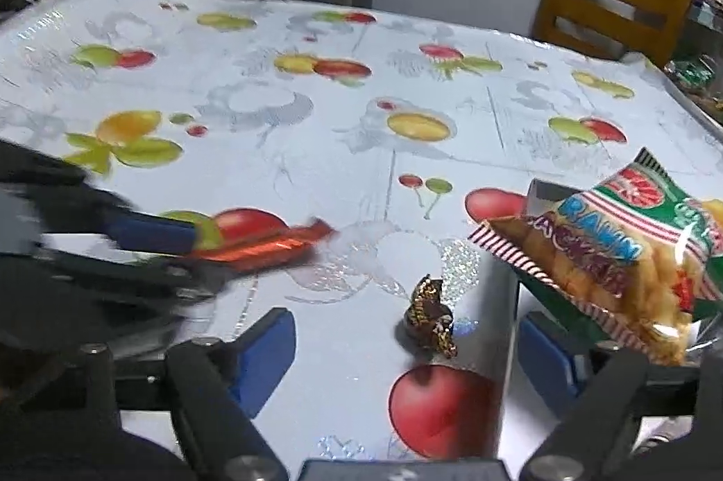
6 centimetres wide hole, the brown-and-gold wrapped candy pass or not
yes

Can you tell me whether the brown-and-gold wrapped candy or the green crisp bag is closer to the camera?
the green crisp bag

